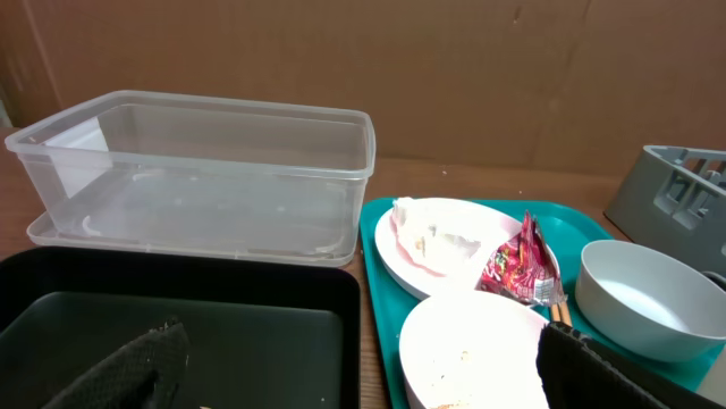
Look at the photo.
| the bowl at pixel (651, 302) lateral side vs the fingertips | Right |
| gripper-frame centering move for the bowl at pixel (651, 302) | 28.2 centimeters to the right, 17.0 centimeters down |
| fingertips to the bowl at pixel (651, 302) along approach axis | 20.9 centimeters |
